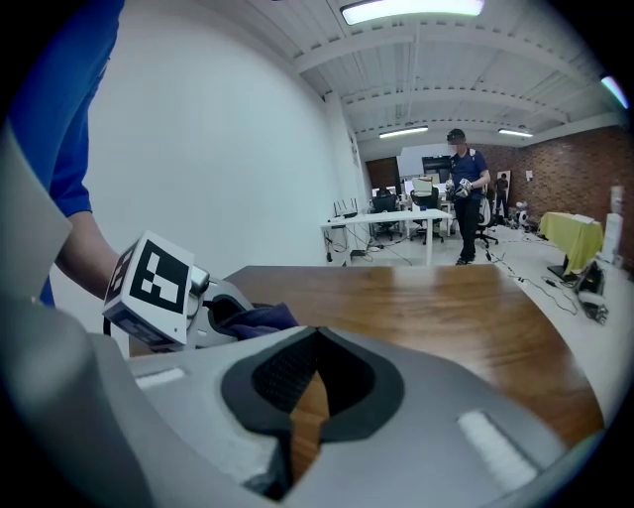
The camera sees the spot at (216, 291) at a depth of 16.8 cm.
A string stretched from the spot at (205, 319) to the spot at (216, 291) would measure 4.1 cm.
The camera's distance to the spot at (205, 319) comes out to 13.6 cm.
